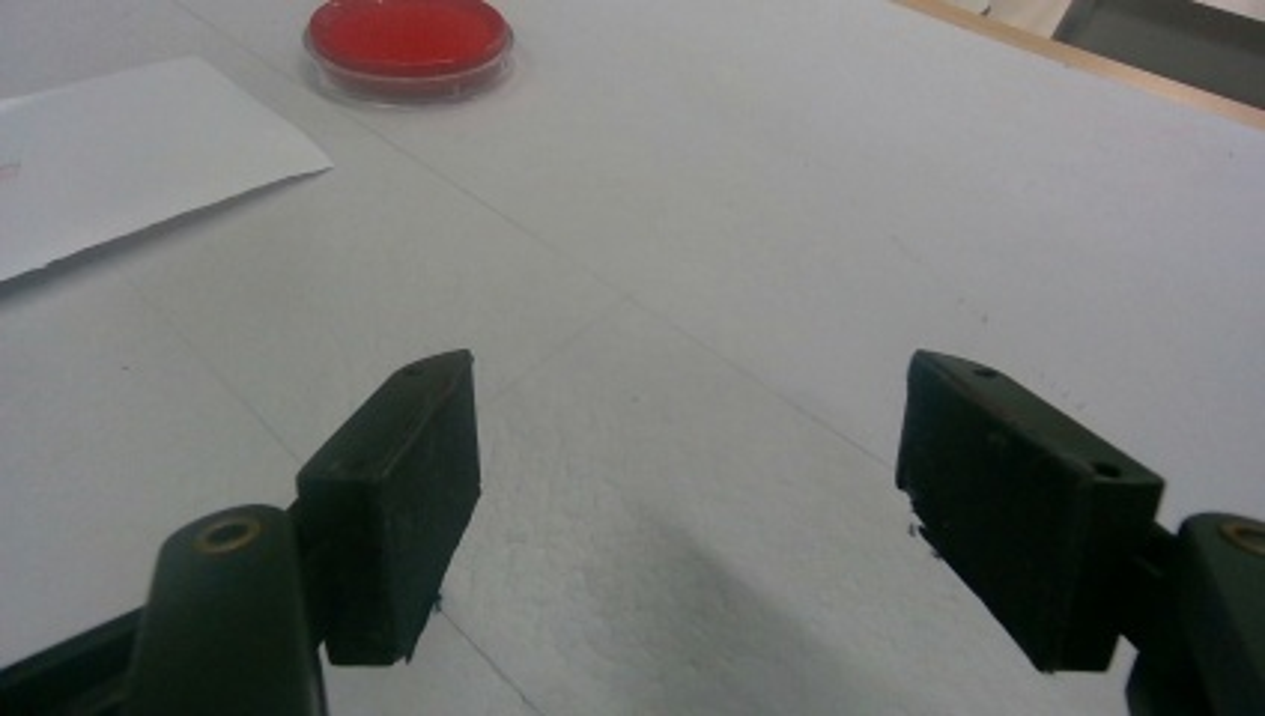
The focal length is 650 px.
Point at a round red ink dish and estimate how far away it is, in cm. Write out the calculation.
Pixel: (401, 52)
Endpoints: (311, 52), (508, 52)
Apparent span = 508 - 311 = 197 px
Actual span ≈ 7.2 cm
Distance from the camera = focal length * actual span / apparent span = 650 * 7.2 / 197 = 23.8 cm
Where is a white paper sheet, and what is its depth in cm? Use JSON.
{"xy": [132, 144], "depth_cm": 20.8}
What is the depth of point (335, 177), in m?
0.209
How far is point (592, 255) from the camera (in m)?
0.196
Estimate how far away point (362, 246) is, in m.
0.189
